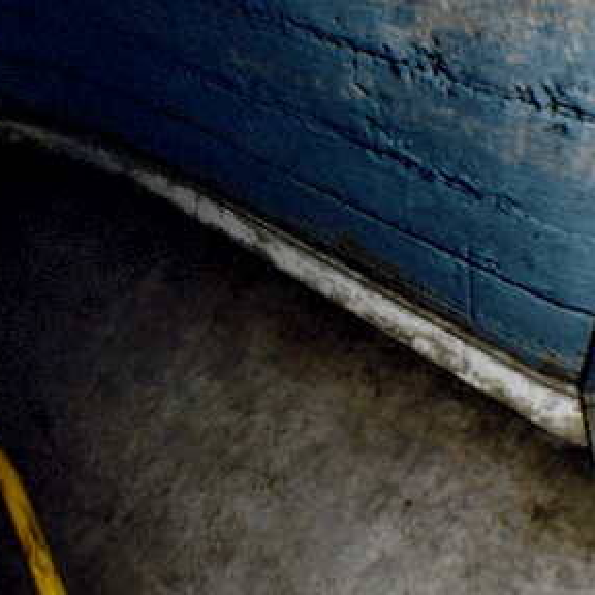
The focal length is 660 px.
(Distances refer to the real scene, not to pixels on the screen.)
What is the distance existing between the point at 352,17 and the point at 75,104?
6.26 feet

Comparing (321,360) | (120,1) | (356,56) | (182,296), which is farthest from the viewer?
(182,296)

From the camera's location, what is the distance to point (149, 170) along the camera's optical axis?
9.41 feet

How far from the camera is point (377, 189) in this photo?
178 cm

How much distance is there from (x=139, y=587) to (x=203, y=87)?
5.26 ft

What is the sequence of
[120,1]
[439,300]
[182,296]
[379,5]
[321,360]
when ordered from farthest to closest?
[182,296] > [321,360] > [439,300] > [120,1] > [379,5]

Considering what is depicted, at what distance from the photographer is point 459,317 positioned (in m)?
2.12

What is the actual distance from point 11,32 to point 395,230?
70.6 inches

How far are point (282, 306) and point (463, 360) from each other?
69 cm

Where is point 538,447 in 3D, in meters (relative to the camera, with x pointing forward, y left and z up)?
(2.16, -0.70, -0.43)

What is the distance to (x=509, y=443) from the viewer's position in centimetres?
218

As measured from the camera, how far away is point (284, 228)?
2481 millimetres

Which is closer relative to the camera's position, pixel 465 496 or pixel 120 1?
pixel 120 1

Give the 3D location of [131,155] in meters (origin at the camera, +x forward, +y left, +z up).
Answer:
(2.88, 0.76, 0.65)

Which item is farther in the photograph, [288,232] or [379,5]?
[288,232]

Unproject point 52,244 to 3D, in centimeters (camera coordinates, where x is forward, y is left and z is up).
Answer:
(296, 115, 25)

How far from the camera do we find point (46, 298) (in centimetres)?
282

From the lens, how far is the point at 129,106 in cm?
245

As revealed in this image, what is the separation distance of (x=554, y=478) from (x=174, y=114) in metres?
1.65

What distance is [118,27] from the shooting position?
6.44 ft

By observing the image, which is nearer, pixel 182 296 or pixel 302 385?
pixel 302 385

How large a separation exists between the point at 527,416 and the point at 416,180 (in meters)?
0.92

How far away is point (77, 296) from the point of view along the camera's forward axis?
2.79 m
